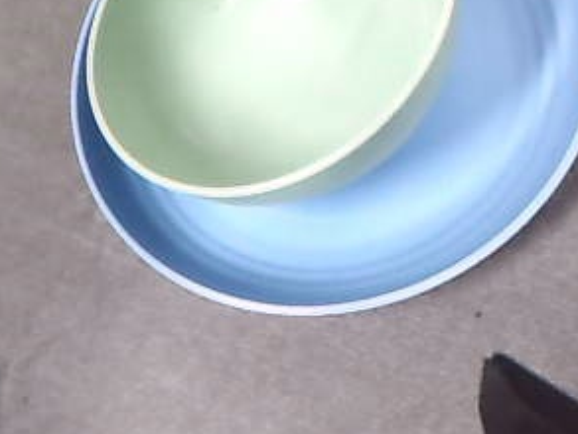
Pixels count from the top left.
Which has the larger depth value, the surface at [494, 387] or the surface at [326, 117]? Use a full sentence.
In terms of distance to the camera, between the surface at [494, 387] and the surface at [326, 117] the larger belongs to the surface at [326, 117].
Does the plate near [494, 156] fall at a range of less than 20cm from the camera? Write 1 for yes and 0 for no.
0
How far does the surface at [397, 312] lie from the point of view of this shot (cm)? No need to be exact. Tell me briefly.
The camera is separated from the surface at [397, 312] by 32cm.
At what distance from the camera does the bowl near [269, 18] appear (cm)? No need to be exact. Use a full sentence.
The estimated depth of the bowl near [269, 18] from the camera is 35cm.
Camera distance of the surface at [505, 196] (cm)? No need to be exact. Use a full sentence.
As far as I can tell, the surface at [505, 196] is 31cm from the camera.
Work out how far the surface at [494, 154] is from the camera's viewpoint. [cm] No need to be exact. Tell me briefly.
The scene depth at the surface at [494, 154] is 32cm.
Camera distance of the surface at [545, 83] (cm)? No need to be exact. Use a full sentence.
As far as I can tell, the surface at [545, 83] is 32cm from the camera.
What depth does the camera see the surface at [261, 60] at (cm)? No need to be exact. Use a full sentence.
The distance from the camera to the surface at [261, 60] is 35cm.
